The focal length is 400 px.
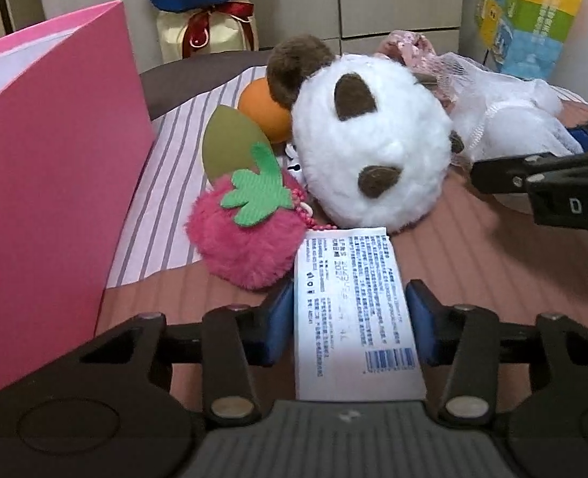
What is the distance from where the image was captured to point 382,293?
138 millimetres

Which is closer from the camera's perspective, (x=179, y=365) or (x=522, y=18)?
(x=179, y=365)

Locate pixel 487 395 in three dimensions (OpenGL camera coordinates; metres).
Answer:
(0.034, -0.029, -0.062)

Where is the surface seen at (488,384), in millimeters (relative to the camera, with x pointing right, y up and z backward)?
(35, -28, -65)

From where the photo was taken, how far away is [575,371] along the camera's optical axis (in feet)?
0.200

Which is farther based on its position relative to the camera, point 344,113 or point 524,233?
point 524,233

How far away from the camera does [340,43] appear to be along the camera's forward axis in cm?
90.1

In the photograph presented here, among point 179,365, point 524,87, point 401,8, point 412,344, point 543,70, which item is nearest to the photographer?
point 412,344

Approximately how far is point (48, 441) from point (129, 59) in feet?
0.824

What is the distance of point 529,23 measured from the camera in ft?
1.662

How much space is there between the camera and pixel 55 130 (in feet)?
0.481

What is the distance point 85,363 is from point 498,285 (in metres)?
0.163

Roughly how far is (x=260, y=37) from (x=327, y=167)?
825 millimetres

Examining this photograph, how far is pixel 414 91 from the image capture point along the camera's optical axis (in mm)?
161

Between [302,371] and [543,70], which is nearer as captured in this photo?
[302,371]

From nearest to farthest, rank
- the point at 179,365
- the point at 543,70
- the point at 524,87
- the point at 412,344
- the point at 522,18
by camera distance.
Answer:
the point at 412,344 < the point at 179,365 < the point at 524,87 < the point at 522,18 < the point at 543,70

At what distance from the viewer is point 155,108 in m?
0.330

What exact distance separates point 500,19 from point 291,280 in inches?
27.46

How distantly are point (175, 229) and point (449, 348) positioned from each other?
0.160 meters

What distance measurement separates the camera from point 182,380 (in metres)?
0.147

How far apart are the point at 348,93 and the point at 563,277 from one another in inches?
5.23

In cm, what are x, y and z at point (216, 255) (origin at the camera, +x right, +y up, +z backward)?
(-3.2, -0.7, -16.6)

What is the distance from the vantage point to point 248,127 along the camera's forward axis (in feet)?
0.678
